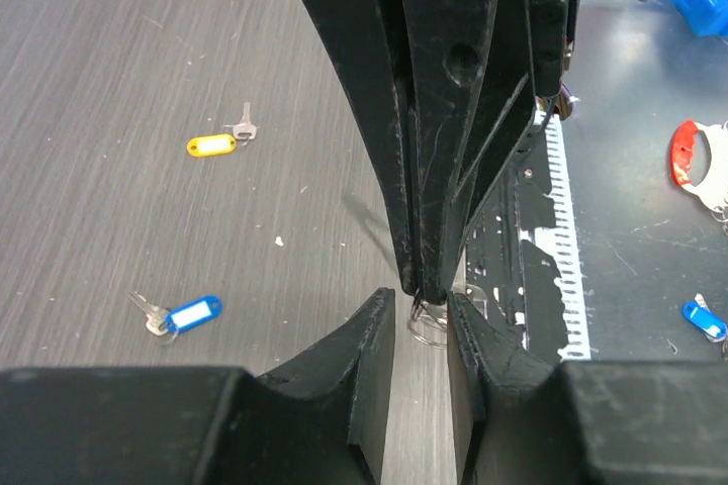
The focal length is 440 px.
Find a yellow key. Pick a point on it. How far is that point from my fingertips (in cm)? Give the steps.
Where the fingertips would meet: pixel (418, 297), depth ≈ 14.9 cm
Yellow key: pixel (218, 143), depth ≈ 46.6 cm
Ahead = object depth - fingertip depth = 46.6 - 14.9 = 31.7 cm
Right of the fingertips ≈ -21.9 cm
Down from the fingertips ≈ -12.7 cm
Straight-line distance = √(ahead² + right² + down²) = √(31.7² + (-21.9)² + (-12.7)²) = 40.6 cm
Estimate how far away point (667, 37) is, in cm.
67.8
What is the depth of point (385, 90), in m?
0.112
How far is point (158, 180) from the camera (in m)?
0.443
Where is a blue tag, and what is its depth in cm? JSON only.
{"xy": [203, 308], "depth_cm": 39.3}
